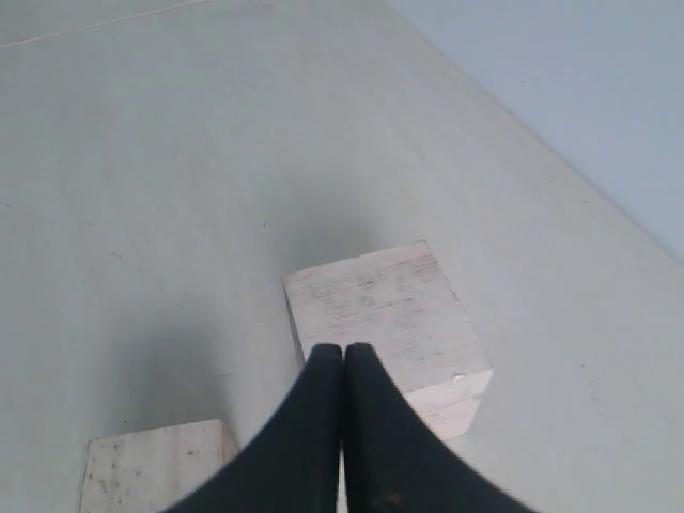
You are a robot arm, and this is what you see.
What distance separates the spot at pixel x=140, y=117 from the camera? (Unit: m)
approx. 0.482 m
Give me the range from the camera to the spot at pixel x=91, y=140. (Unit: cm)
approx. 46.4 cm
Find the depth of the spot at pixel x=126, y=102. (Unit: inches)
approx. 19.6 in
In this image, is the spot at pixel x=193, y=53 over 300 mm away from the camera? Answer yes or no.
yes
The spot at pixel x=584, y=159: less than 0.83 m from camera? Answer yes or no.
yes
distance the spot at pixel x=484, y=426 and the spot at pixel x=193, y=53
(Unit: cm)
approx. 45.5 cm
